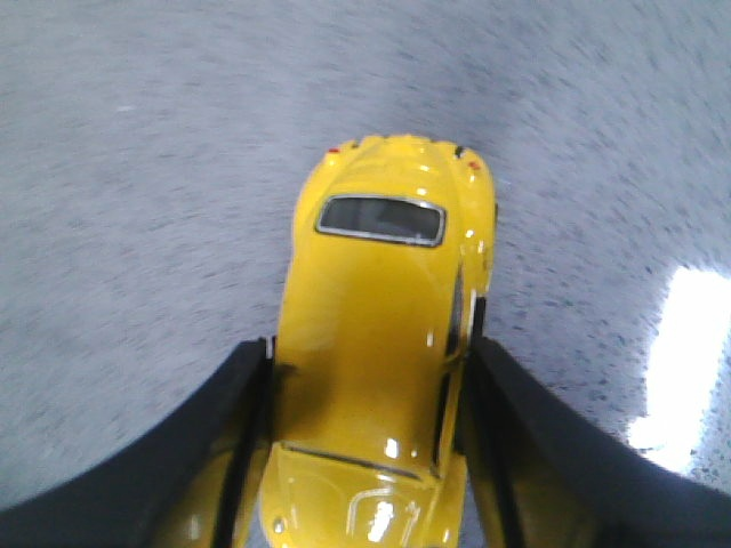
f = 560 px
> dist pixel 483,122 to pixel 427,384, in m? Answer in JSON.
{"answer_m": 0.155}
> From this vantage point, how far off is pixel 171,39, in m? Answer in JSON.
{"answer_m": 0.286}
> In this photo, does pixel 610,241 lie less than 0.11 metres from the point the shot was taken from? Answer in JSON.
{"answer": false}
